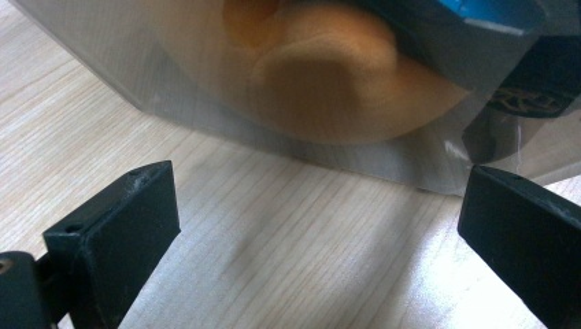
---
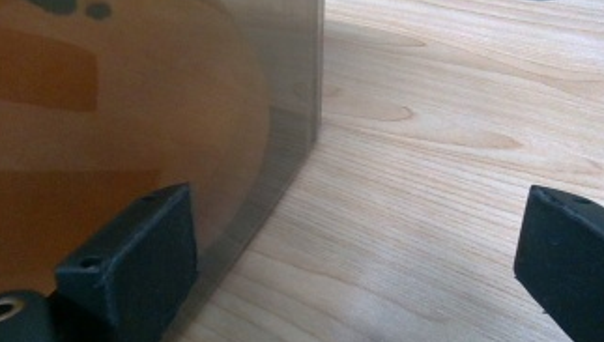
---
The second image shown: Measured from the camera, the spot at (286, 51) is 14.9 cm away.
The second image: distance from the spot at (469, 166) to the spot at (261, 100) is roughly 9.7 cm
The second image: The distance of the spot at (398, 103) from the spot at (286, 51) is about 8.2 cm.
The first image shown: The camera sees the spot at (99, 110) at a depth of 15.4 cm.
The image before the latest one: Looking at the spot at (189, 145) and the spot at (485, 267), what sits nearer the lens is the spot at (485, 267).
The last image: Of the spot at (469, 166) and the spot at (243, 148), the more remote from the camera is the spot at (469, 166).
